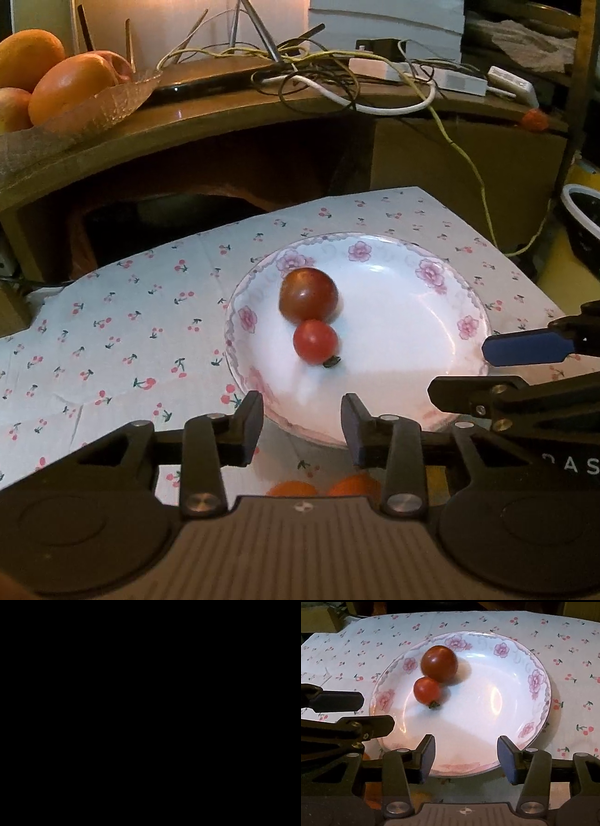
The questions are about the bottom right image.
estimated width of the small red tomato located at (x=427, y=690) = 0.031 m
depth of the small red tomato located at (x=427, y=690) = 0.232 m
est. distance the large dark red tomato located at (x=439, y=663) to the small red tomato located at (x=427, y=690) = 0.031 m
